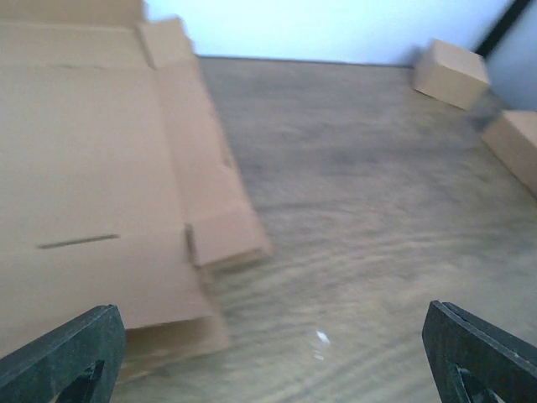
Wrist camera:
What does the box at 450,73 measure across? (Unit: centimeters) Answer: I'd say 13.4 cm.
From where this photo was taken, how far away is the box at 450,73? (Unit: centimeters) Answer: Its depth is about 57.9 cm.
